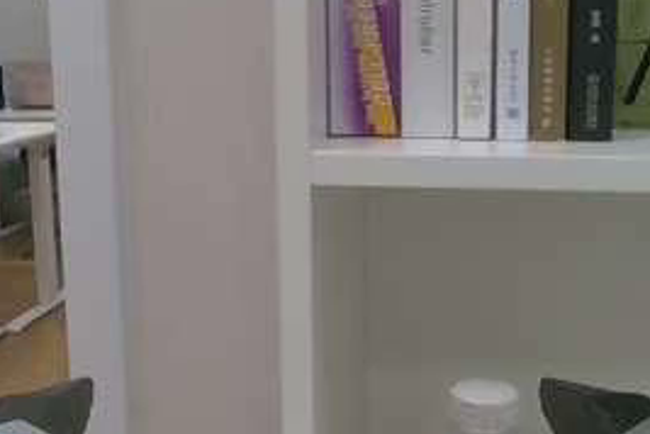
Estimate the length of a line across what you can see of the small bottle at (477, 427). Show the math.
True size ≈ 3.7 cm
Edges: (451, 427), (517, 427)
Size in the image = 517 - 451 = 66 px
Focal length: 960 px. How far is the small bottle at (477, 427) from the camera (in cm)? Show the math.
Distance = focal length * true size / size in the image = 960 * 3.7 / 66 = 53.8 cm
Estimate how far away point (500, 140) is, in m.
0.545
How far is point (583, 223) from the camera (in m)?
0.725
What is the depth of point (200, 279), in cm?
81.4
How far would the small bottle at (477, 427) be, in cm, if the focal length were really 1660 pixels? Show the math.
Distance = focal length * true size / size in the image = 1660 * 3.7 / 66 = 93.1 cm
